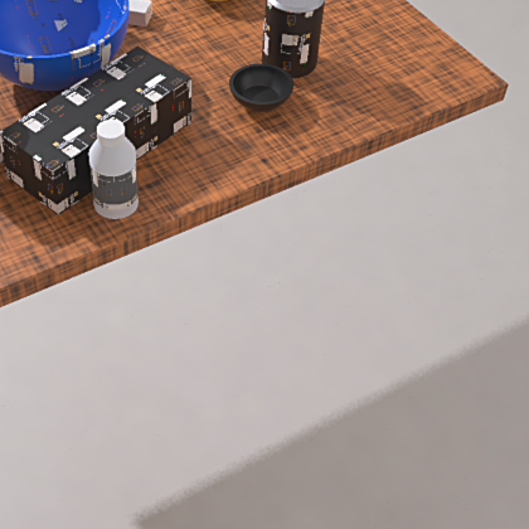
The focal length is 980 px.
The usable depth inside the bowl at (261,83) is 2.2 cm.
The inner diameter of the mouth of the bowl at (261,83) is 7.2 cm.
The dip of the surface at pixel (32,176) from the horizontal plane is 90 degrees.
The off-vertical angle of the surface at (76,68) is 15 degrees.
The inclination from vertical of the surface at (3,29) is 39 degrees.
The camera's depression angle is 49 degrees.
